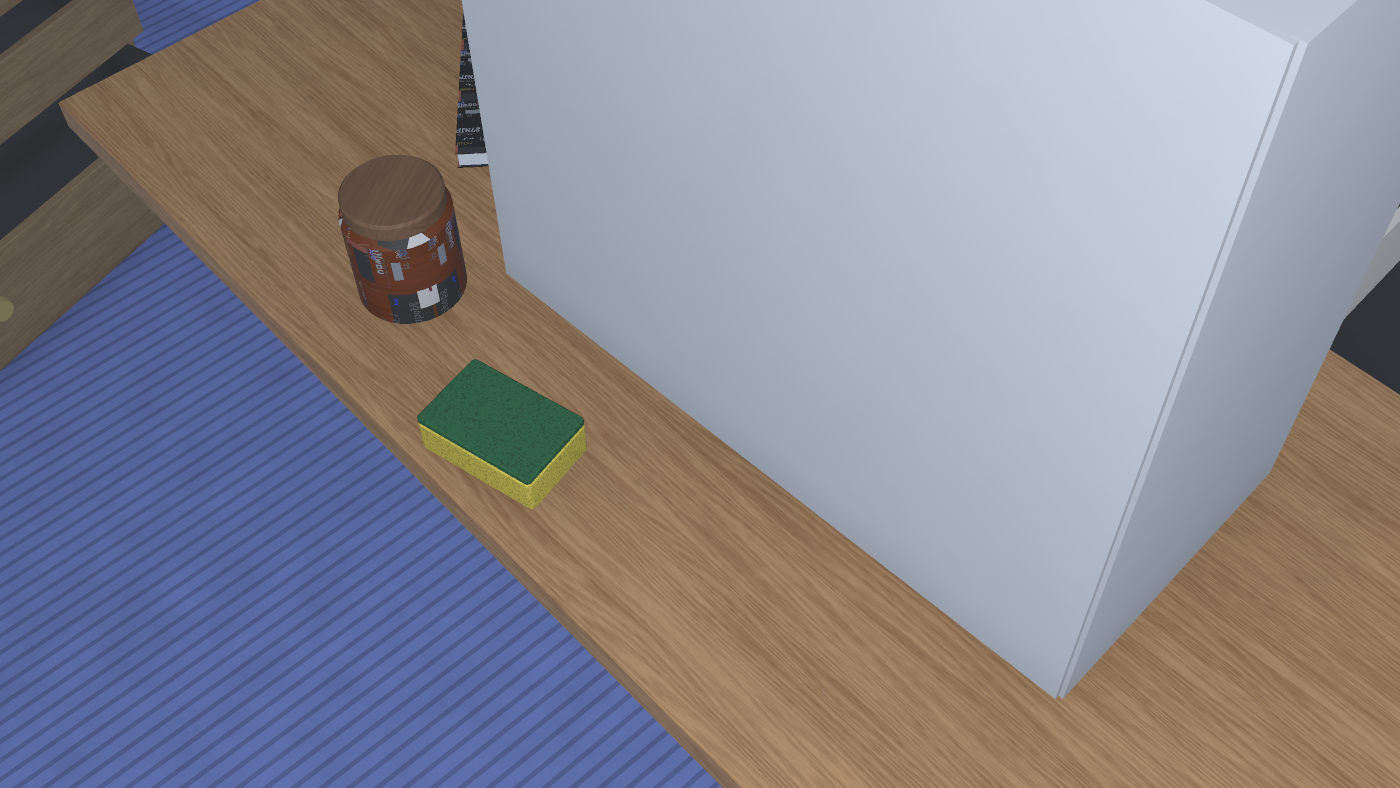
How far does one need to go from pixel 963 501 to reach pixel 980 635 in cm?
12.1

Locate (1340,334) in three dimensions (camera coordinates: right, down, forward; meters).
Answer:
(0.528, -0.049, 1.271)

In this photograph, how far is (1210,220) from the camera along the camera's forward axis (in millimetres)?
626

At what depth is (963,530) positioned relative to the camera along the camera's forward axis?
90.7 cm

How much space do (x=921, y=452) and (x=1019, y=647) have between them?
0.147 meters

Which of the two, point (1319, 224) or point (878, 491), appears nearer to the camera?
point (1319, 224)

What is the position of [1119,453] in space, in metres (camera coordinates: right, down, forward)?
(0.206, 0.029, 0.758)

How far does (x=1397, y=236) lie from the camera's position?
0.967 meters

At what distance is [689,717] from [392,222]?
1.297ft

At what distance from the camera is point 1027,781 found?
913 mm

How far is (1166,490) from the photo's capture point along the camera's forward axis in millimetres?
817

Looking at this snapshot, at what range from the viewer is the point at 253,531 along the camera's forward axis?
1.803 metres

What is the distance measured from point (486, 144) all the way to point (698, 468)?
268 mm

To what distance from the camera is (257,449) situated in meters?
1.876

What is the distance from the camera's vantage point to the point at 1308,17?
0.559 m

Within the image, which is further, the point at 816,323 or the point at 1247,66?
the point at 816,323

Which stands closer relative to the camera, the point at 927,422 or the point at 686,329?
the point at 927,422
